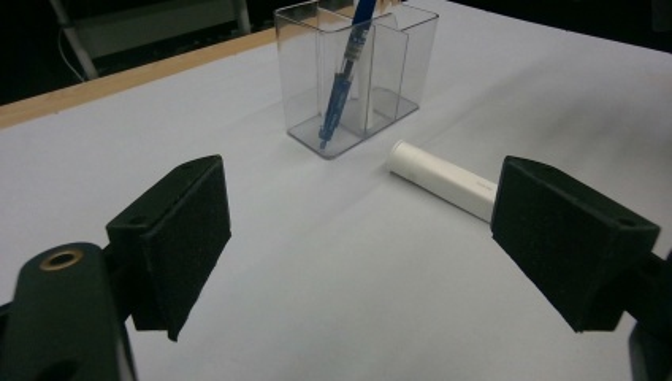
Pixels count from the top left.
Q1. How far does the camera sit from the blue pen located at x=341, y=78? No need to be exact.
A1. 24 cm

Q2. How much distance separates the camera from the point at x=45, y=167? No need to be exact.
A2. 28 cm

Q3. What is the depth value of the point at x=224, y=207? No need to be exact.
A3. 10 cm

Q4. From where this photo was taken, how far away is the point at x=16, y=59? No need to be exact.
A4. 132 cm

Q5. Would the point at x=48, y=65 be farther from the viewpoint than the point at x=271, y=19? (yes/no)
A5. No

Q6. Order the point at x=186, y=338 and the point at x=200, y=27 by distance to the camera: which is closest?
A6. The point at x=186, y=338

